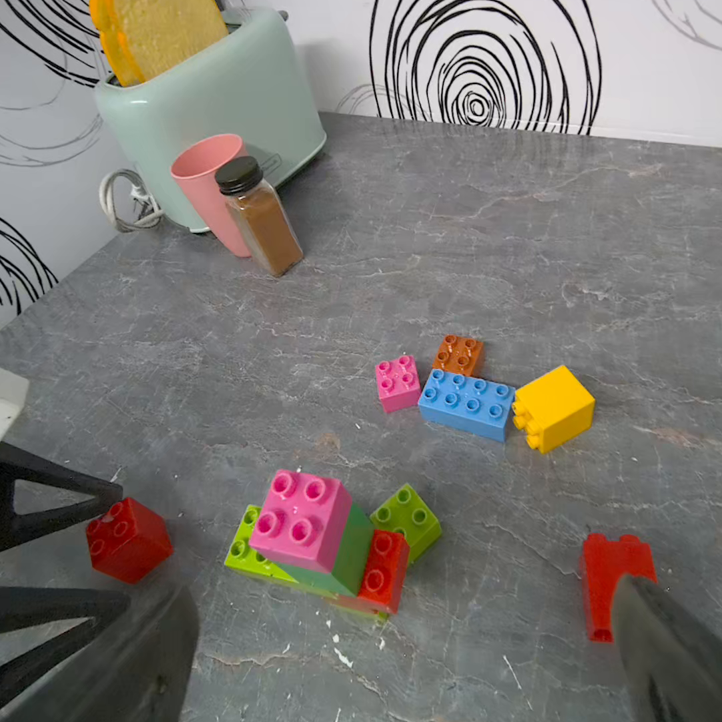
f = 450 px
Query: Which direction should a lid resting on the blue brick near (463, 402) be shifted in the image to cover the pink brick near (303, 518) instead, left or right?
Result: left
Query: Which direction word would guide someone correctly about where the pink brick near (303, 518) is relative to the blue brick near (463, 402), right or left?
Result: left
